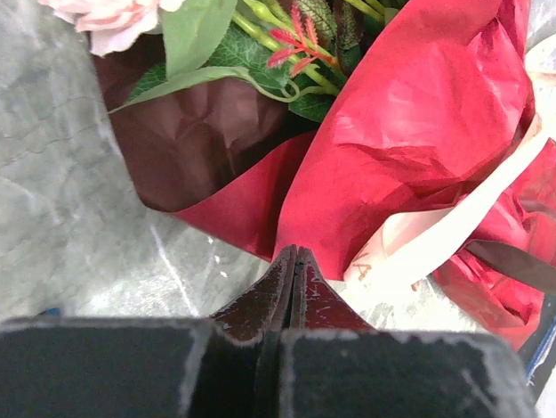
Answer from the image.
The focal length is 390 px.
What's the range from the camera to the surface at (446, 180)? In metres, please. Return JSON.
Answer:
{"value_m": 0.193}
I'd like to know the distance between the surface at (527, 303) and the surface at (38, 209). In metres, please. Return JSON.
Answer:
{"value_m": 0.300}
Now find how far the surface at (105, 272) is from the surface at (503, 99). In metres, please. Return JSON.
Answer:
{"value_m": 0.208}
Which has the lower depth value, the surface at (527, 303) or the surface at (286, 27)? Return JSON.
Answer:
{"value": "surface at (286, 27)"}
